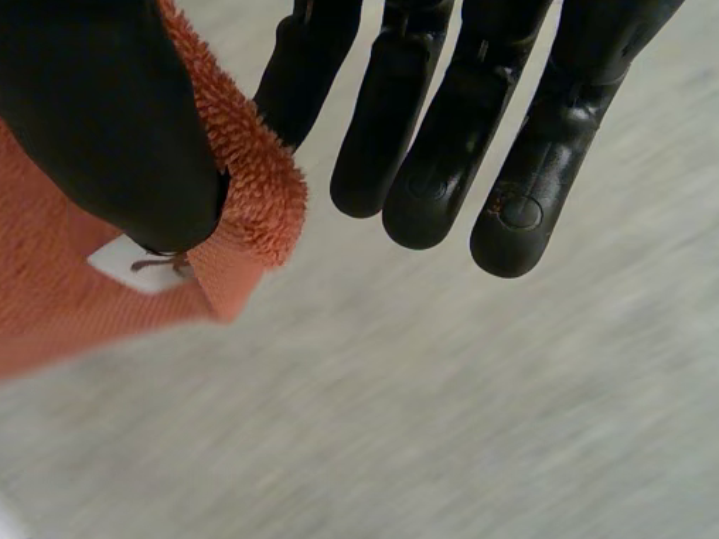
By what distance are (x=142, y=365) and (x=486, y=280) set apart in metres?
0.354

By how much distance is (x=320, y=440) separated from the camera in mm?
569

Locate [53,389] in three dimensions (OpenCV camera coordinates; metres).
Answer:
(-0.293, 0.115, 0.519)

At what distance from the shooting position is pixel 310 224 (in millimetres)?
546

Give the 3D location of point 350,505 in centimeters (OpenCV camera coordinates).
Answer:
(-1.0, 24.5, 58.1)

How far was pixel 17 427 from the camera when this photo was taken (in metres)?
0.517

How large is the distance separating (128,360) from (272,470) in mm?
181

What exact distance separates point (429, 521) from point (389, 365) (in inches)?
6.92

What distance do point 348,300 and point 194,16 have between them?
1.013ft

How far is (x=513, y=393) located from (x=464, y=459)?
0.086 metres

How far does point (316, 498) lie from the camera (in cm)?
57.4

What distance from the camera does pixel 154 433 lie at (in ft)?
1.771

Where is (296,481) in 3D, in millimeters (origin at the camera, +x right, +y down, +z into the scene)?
(-64, 217, 569)

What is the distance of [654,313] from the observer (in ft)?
2.024

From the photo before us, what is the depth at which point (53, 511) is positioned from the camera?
530 millimetres

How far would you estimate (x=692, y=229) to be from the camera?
24.16 inches

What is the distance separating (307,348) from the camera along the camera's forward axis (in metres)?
0.559

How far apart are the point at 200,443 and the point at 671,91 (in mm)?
607
